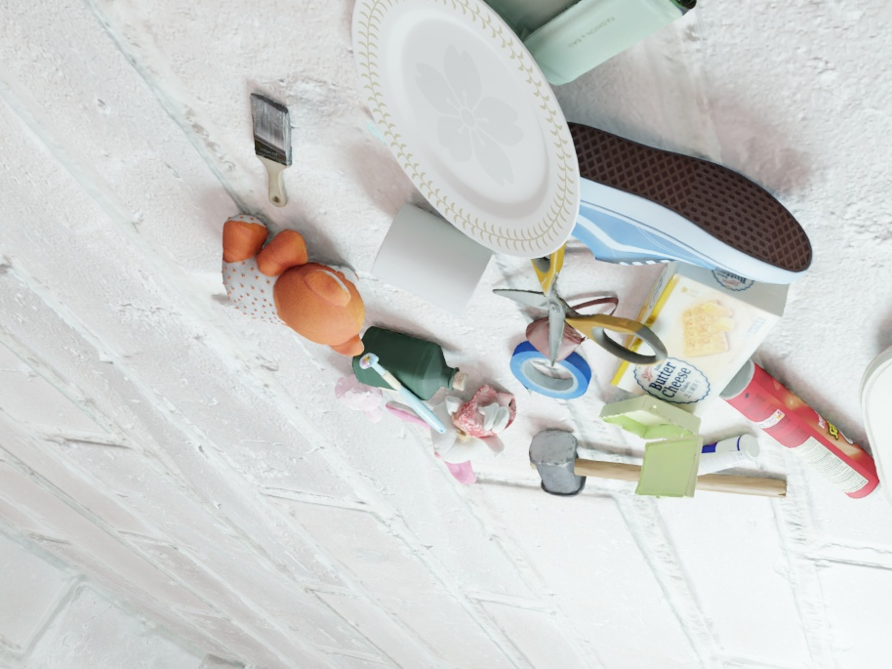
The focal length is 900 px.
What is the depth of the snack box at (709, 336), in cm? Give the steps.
Opposite edges: (730, 274), (673, 403)
Actual span parallel to the image plane ≈ 13.7 cm
Span in the image = √((730 − 673)² + (403 − 274)²) = 141 px
Distance = focal length × actual span ÷ span in the image = 900 × 13.7 ÷ 141 = 87.4 cm
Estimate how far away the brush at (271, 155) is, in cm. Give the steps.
Opposite edges: (269, 97), (278, 207)
Actual span parallel to the image plane ≈ 10.8 cm
Span in the image = √((278 − 269)² + (207 − 97)²) = 110 px
Distance = focal length × actual span ÷ span in the image = 900 × 10.8 ÷ 110 = 88.4 cm
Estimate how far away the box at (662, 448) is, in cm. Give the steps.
Opposite edges: (601, 419), (699, 419)
Actual span parallel to the image plane ≈ 10.8 cm
Span in the image = 699 − 601 = 98 px
Distance = focal length × actual span ÷ span in the image = 900 × 10.8 ÷ 98 = 99.2 cm
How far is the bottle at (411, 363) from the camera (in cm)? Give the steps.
Opposite edges: (355, 356), (454, 382)
Actual span parallel to the image plane ≈ 12.2 cm
Span in the image = √((454 − 355)² + (382 − 356)²) = 102 px
Distance = focal length × actual span ÷ span in the image = 900 × 12.2 ÷ 102 = 107.6 cm
